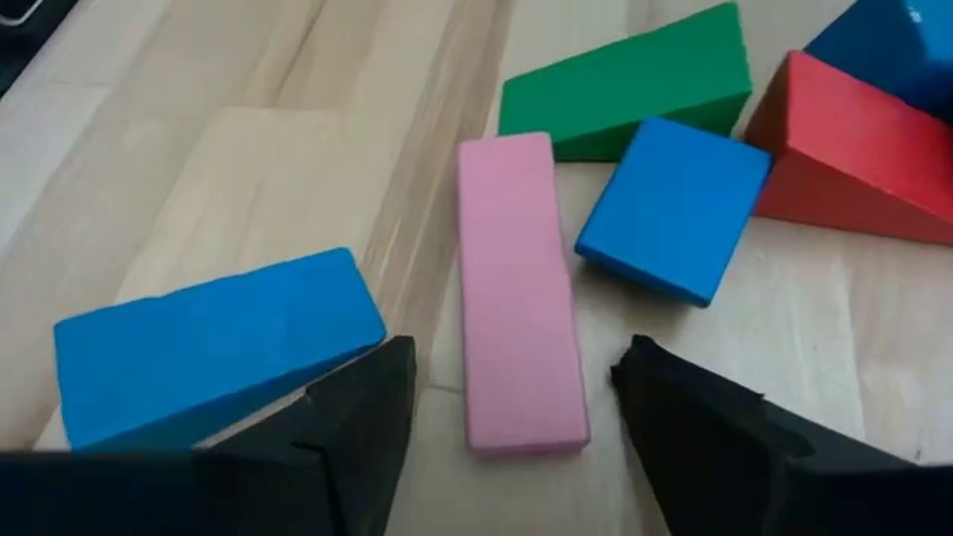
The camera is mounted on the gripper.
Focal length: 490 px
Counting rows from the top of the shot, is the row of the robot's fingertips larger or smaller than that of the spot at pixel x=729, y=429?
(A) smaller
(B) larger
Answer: (A)
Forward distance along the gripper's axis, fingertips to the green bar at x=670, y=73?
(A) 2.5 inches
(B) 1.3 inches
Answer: (B)
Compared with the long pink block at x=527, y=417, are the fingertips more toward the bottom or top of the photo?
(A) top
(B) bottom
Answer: (A)
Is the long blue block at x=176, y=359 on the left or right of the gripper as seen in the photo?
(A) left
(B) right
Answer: (A)
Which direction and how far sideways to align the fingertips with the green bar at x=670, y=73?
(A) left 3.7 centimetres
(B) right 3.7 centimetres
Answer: (B)
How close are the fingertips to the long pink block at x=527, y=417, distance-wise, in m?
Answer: 0.017 metres
